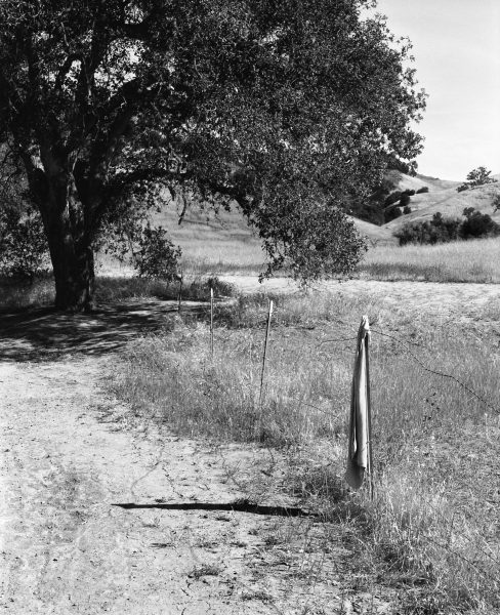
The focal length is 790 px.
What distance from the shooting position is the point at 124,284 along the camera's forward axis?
78.8ft

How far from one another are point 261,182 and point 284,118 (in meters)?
1.36

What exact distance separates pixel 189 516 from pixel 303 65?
11164 millimetres

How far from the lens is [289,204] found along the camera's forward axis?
15.7 m

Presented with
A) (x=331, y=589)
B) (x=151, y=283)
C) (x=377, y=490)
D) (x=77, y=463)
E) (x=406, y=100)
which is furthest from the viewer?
(x=151, y=283)

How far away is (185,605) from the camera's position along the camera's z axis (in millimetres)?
5023

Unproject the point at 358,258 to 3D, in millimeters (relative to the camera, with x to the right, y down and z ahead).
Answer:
(2343, -1055, 17031)

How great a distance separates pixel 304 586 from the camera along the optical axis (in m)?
5.25

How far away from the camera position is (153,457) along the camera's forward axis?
334 inches

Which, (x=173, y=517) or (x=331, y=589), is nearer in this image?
(x=331, y=589)

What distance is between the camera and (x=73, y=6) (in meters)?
14.0

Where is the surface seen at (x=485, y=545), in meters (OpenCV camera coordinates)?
(1.66, 1.68, 5.54)

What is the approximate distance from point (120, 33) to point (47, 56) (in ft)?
4.83

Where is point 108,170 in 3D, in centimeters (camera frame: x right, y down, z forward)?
(-338, -326, 1872)

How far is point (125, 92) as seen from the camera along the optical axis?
16.7 m

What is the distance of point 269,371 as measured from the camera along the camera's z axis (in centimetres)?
1155

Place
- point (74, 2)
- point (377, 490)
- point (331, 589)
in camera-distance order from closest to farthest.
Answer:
point (331, 589) → point (377, 490) → point (74, 2)

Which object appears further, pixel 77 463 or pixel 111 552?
pixel 77 463

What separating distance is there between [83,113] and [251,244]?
124 feet

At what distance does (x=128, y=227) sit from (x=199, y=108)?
7.53m

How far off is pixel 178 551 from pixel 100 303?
15158 millimetres

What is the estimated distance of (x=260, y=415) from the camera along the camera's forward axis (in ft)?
31.1
